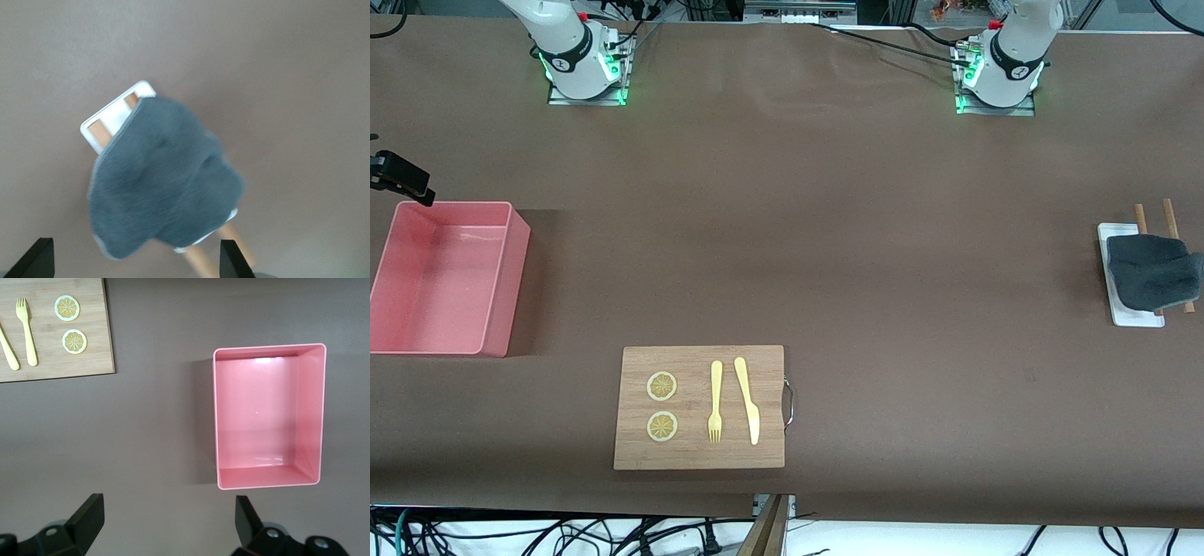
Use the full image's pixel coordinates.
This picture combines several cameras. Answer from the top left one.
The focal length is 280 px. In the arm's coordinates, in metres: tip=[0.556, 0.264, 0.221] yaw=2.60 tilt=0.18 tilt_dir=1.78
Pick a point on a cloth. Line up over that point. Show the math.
Cloth: pixel (161, 179)
Where the gripper would land: (131, 181)
Gap right in the picture ≈ 0.029 m
Gap up in the picture ≈ 0.000 m
Picture right, in the arm's axes = (cos(yaw), sin(yaw)) = (cos(2.60), sin(2.60)) = (-0.857, 0.516)
Picture up, in the arm's axes = (-sin(yaw), cos(yaw)) = (-0.516, -0.857)
Move = gap right · picture right + gap up · picture up = 0.029 · (-0.857, 0.516) + 0.000 · (-0.516, -0.857) = (-0.025, 0.015) m
Goal = tip + move = (0.556, 0.264) + (-0.025, 0.015) = (0.531, 0.279) m
Length of the move = √((-0.025)² + 0.015²) = 0.029 m
Lined up already (within 0.02 m)? 0.029 ≥ 0.02, so no
